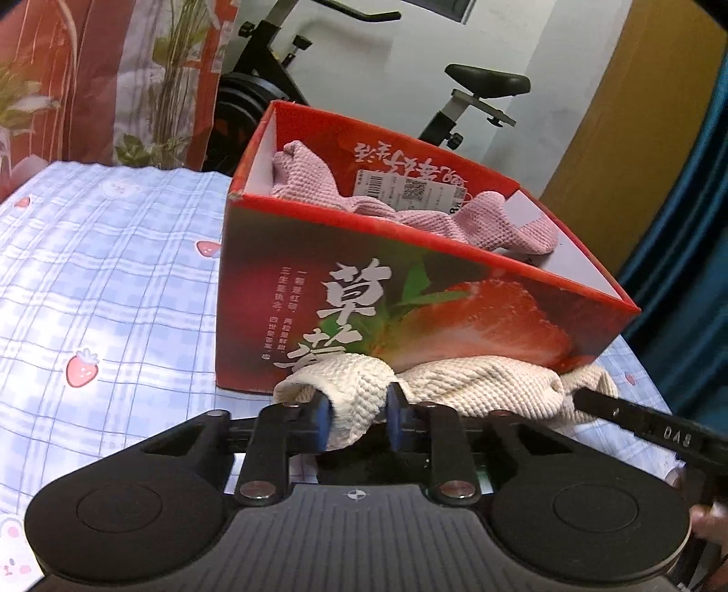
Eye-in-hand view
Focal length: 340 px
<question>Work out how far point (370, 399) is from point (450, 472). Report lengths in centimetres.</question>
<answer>7.2 centimetres.</answer>
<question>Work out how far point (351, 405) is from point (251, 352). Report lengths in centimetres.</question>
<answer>7.0 centimetres.</answer>
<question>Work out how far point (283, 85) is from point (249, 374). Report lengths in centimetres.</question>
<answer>93.4 centimetres.</answer>
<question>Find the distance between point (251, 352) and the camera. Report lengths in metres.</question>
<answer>0.173 metres.</answer>
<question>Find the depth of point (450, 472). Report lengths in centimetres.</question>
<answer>6.6 centimetres.</answer>
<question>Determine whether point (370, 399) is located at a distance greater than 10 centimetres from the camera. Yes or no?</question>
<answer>Yes.</answer>
